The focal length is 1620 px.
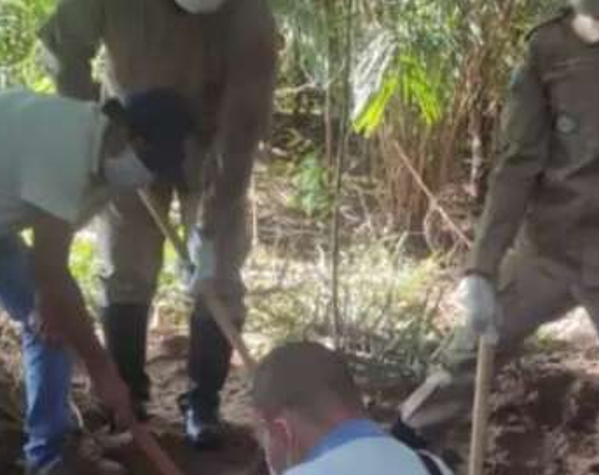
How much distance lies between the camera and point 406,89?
25.8 feet

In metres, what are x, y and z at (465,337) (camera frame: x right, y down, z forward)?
(0.50, 0.30, 4.90)

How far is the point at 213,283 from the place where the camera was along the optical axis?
5601 millimetres

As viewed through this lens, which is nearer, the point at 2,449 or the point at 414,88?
the point at 2,449

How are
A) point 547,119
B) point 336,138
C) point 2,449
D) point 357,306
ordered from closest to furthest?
point 547,119 < point 2,449 < point 357,306 < point 336,138

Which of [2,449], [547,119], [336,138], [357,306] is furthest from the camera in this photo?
[336,138]

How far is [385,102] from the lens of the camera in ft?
25.4

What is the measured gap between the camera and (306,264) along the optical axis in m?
8.11

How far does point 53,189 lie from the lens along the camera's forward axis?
430cm

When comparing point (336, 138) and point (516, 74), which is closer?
point (516, 74)

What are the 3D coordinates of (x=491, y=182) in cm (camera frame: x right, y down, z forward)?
(56, -16, 475)

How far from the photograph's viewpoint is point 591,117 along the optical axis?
453 centimetres

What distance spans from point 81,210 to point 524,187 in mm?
1283

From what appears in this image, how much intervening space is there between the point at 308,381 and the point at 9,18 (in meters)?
6.34

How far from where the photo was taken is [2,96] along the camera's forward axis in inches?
180

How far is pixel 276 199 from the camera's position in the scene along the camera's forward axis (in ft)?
29.9

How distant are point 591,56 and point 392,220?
13.3 ft

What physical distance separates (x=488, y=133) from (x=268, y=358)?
539cm

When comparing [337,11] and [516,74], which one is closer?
[516,74]

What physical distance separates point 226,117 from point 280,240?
10.1 ft

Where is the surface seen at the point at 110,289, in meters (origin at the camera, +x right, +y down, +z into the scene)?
(-0.67, 0.18, 5.75)

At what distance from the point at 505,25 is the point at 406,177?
98 cm

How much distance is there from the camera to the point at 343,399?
307 centimetres
